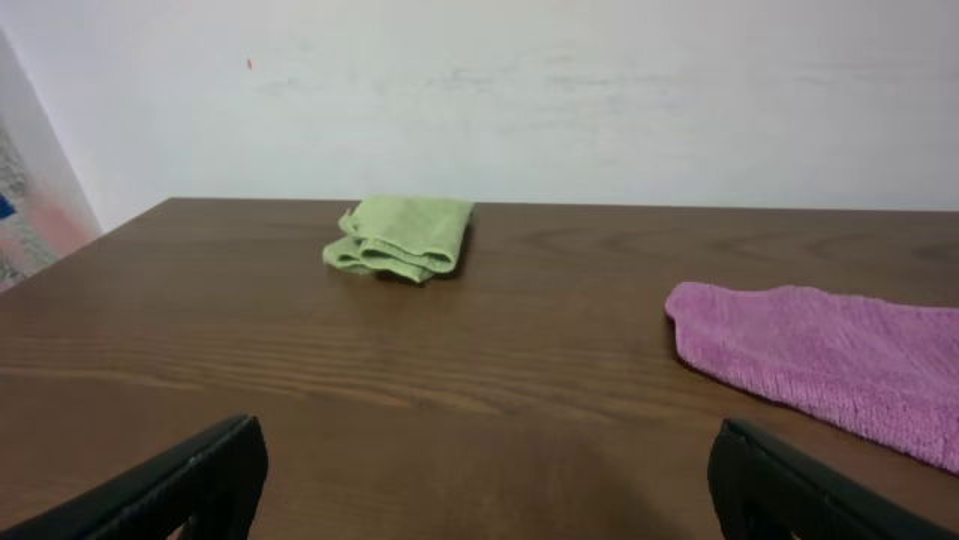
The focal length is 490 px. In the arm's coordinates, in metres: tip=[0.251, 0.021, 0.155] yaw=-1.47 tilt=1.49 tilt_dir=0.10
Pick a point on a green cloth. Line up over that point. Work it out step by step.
Green cloth: pixel (405, 230)
Spot straight below the gripper: below the image
Gap right in the image ≈ -0.081 m
Gap up in the image ≈ 0.371 m
Image right, in the arm's axes = (cos(yaw), sin(yaw)) = (cos(-1.47), sin(-1.47)) = (0.101, -0.995)
Image up, in the arm's axes = (-sin(yaw), cos(yaw)) = (0.995, 0.101)
Move = gap right × image right + gap up × image up = -0.081 × (0.101, -0.995) + 0.371 × (0.995, 0.101) = (0.361, 0.118) m
New position = tip + move = (0.251, 0.021) + (0.361, 0.118) = (0.612, 0.139) m
Distance to move = √(0.361² + 0.118²) = 0.380 m
Already lined up (within 0.02 m)? 0.380 ≥ 0.02, so no
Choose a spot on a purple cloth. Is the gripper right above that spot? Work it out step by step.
Purple cloth: pixel (850, 357)
Spot straight below the gripper: below the image
Gap right in the image ≈ 0.264 m
Gap up in the image ≈ 0.206 m
Image right, in the arm's axes = (cos(yaw), sin(yaw)) = (cos(-1.47), sin(-1.47)) = (0.101, -0.995)
Image up, in the arm's axes = (-sin(yaw), cos(yaw)) = (0.995, 0.101)
Move = gap right × image right + gap up × image up = 0.264 × (0.101, -0.995) + 0.206 × (0.995, 0.101) = (0.232, -0.242) m
New position = tip + move = (0.251, 0.021) + (0.232, -0.242) = (0.483, -0.221) m
Distance to move = √(0.232² + (-0.242)²) = 0.335 m
Lined up (within 0.02 m)? 0.335 ≥ 0.02, so no
